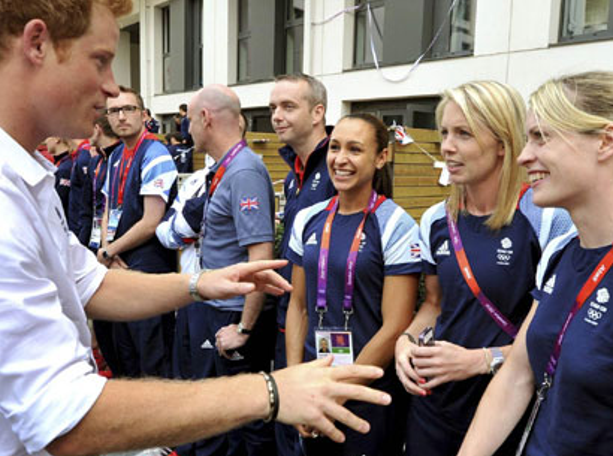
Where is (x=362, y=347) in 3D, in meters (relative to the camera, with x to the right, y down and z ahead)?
(0.23, 0.50, 2.34)

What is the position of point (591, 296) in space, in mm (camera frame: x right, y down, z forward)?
(706, 171, 1390)

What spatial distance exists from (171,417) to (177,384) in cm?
7

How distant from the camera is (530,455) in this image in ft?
5.06

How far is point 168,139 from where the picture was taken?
10210mm

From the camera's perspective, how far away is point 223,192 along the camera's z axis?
309 centimetres

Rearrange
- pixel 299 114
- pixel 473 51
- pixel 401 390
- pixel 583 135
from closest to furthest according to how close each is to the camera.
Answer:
pixel 583 135 → pixel 401 390 → pixel 299 114 → pixel 473 51

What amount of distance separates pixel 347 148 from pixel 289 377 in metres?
1.49

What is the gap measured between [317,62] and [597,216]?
9.16m

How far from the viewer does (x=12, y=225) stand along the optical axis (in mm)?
1071

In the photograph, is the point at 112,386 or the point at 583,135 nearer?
the point at 112,386

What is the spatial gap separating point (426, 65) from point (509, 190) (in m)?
6.82

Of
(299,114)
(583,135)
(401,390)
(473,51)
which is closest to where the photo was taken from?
(583,135)

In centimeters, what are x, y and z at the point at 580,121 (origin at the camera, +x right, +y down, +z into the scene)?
(71, -27, 145)

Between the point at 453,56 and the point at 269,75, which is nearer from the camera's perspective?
the point at 453,56

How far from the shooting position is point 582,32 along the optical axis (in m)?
6.99

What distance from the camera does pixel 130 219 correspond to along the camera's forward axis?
163 inches

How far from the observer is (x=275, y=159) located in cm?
796

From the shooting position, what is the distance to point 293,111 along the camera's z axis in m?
3.33

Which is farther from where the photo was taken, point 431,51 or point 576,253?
point 431,51

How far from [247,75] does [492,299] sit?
1115cm

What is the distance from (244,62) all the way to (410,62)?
15.9 feet

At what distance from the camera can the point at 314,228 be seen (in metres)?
2.56
